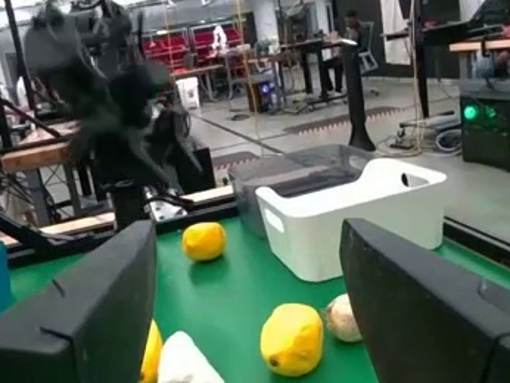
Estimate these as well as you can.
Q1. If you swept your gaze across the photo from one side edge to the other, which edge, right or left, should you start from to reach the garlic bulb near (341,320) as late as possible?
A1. left

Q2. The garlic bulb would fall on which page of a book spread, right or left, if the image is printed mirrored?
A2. left

